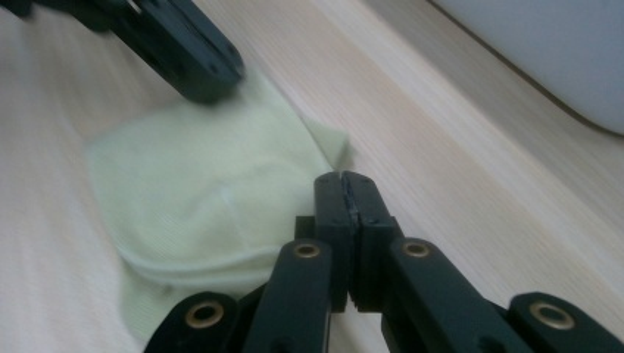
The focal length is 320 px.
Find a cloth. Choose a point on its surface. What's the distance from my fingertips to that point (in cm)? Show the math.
Where the fingertips would meet: at (336, 195), depth ≈ 11.2 cm
Cloth: at (199, 183), depth ≈ 13.1 cm
Forward = object depth - fingertip depth = 13.1 - 11.2 = 1.9 cm
Right of the fingertips ≈ -5.5 cm
Down from the fingertips ≈ -0.4 cm
Distance = √(forward² + right² + down²) = √(1.9² + (-5.5)² + (-0.4)²) = 5.8 cm
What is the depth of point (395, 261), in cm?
6.3
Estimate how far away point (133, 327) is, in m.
0.108
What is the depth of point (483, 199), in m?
0.128
